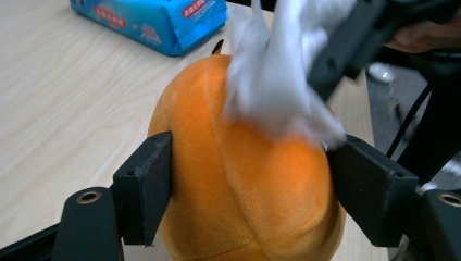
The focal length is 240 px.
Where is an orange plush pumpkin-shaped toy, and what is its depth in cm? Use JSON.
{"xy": [254, 210], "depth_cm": 7.3}
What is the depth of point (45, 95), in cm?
23.7
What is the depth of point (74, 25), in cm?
32.6
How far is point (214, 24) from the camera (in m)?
0.323
